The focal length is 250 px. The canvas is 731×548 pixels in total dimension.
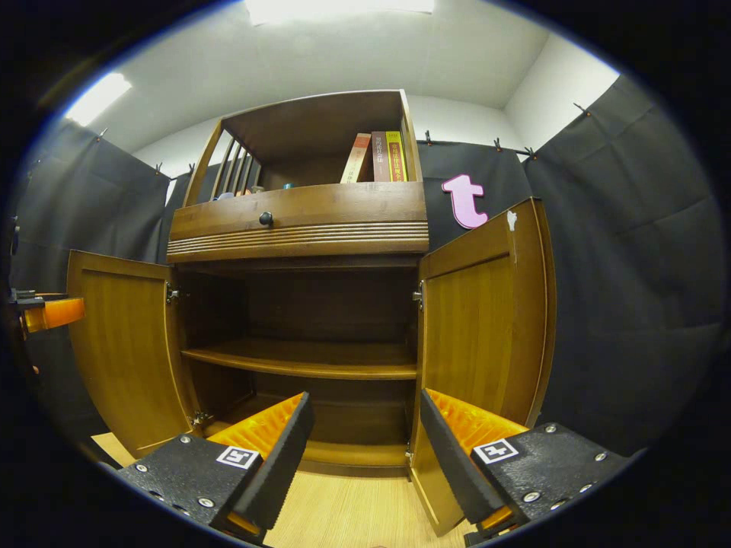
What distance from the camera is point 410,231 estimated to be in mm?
384

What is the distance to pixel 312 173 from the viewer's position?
0.840 m

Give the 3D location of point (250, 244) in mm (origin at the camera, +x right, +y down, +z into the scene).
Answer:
(-202, -60, 398)

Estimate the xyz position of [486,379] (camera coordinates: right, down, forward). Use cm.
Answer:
(10.2, 9.9, 17.0)

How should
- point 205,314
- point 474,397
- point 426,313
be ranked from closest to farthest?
1. point 474,397
2. point 426,313
3. point 205,314

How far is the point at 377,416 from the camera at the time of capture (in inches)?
26.89

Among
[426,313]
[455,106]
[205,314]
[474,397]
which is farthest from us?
[455,106]

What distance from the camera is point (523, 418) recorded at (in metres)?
0.114

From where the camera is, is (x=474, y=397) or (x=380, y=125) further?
(x=380, y=125)

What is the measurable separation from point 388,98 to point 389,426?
1092 mm

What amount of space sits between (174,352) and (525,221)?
0.648 m

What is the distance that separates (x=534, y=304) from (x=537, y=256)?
3.3cm

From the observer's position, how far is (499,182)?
3.025ft

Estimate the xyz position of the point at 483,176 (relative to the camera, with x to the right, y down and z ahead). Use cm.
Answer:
(53.8, -50.3, 93.7)

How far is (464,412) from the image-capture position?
104mm

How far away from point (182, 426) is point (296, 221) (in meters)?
0.611

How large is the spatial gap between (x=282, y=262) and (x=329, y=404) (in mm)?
669

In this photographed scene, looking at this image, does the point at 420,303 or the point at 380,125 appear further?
the point at 380,125

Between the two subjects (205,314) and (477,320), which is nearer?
(477,320)

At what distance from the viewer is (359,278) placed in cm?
80.2

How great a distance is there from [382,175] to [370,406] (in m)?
0.834

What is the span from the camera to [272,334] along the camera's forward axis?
80.1 centimetres

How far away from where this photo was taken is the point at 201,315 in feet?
1.744
